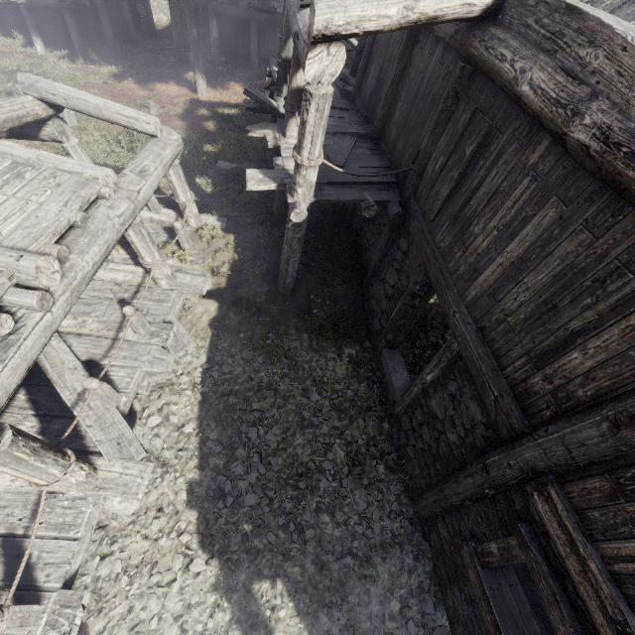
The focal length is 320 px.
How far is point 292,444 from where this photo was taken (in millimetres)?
6797

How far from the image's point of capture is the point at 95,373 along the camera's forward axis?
5.85 m

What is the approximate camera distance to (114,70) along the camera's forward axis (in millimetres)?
16984

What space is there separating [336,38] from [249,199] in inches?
247

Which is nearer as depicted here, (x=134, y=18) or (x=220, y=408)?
(x=220, y=408)

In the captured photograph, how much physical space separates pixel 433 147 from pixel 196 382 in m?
6.62

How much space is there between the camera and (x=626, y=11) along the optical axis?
3.60 metres

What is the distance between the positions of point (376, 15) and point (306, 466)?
7399mm

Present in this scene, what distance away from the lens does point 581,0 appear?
13.2 feet

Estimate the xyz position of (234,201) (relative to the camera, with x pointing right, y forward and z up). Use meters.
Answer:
(-2.59, 9.92, 3.61)

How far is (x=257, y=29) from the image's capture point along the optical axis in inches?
777

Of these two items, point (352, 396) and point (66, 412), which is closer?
point (66, 412)

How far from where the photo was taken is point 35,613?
3.75m

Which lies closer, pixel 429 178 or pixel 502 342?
pixel 502 342

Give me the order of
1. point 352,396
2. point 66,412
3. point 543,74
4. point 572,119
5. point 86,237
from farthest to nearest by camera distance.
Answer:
1. point 352,396
2. point 66,412
3. point 86,237
4. point 543,74
5. point 572,119

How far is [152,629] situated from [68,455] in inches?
133

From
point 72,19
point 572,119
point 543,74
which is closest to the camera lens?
point 572,119

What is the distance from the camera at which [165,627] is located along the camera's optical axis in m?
5.18

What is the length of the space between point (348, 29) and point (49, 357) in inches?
274

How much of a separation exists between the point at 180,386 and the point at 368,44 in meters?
9.49

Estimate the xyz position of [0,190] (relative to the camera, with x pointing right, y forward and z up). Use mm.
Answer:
(-4520, 4527, 1804)

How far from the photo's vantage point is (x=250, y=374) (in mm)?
7453

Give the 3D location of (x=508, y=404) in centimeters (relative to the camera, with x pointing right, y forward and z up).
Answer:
(225, 374, -102)
